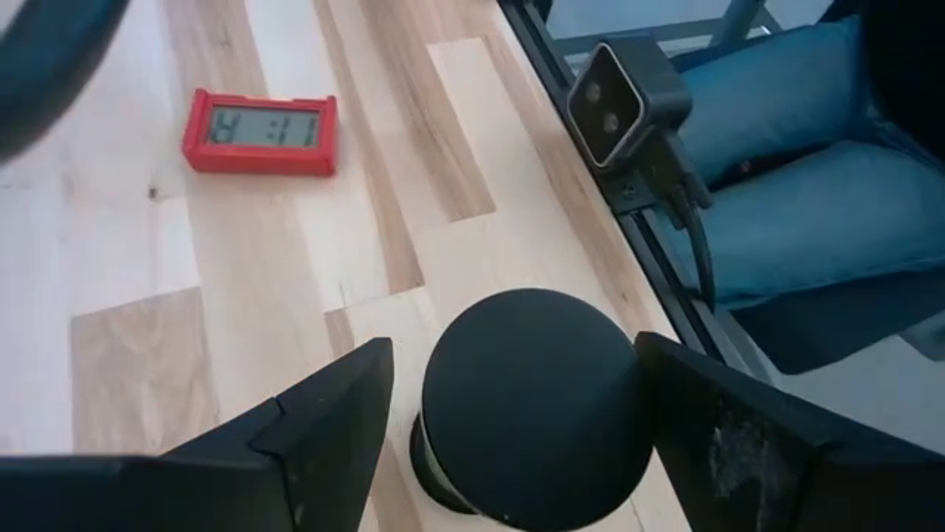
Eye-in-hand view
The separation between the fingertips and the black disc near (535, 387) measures 1.6 cm.
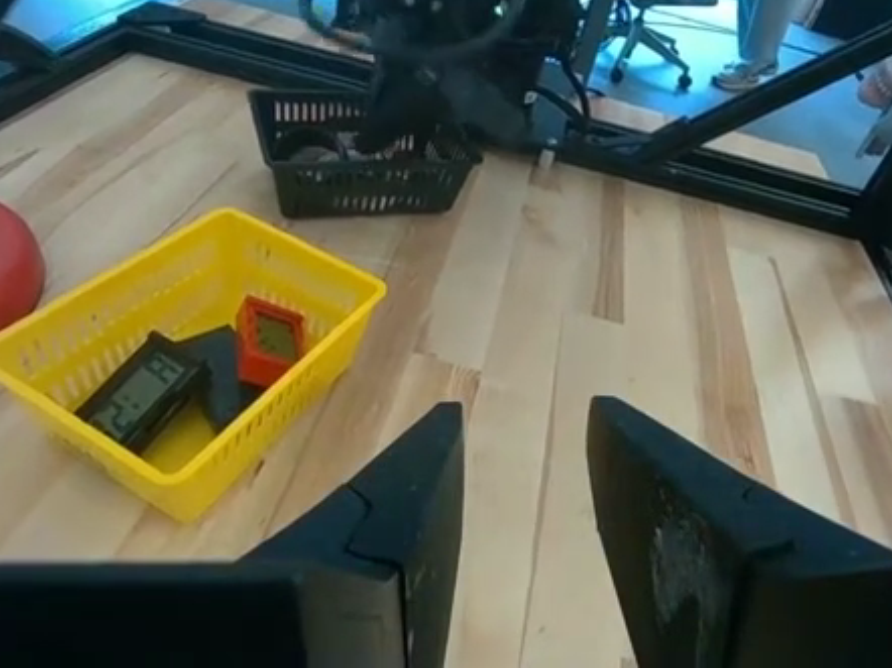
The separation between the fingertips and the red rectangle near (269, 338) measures 26.7 cm.
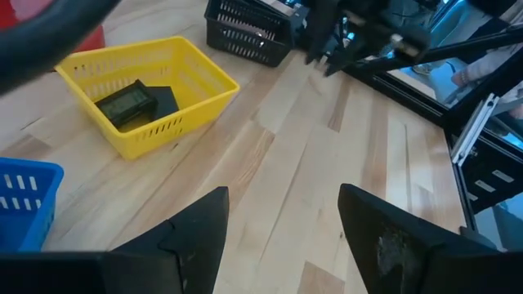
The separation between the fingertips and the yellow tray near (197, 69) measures 27.6 cm.
